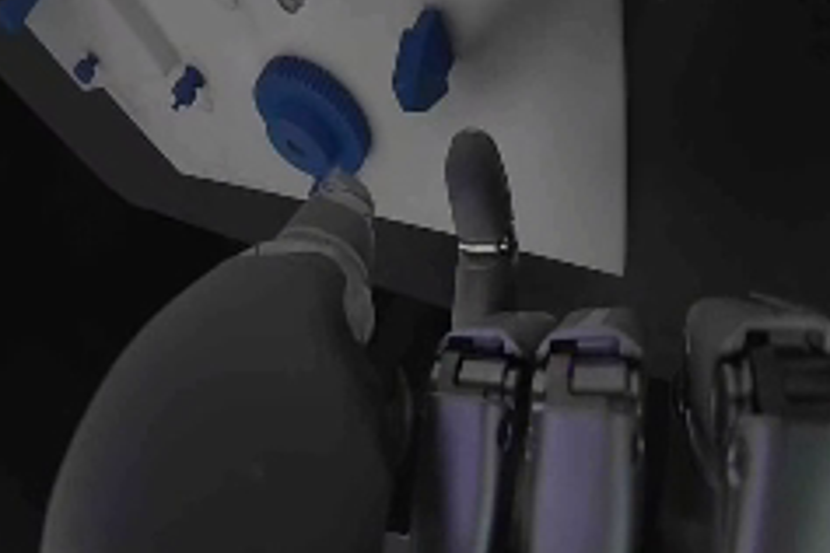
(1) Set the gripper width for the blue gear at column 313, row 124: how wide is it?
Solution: Roughly 56 mm
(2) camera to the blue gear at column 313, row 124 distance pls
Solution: Roughly 210 mm
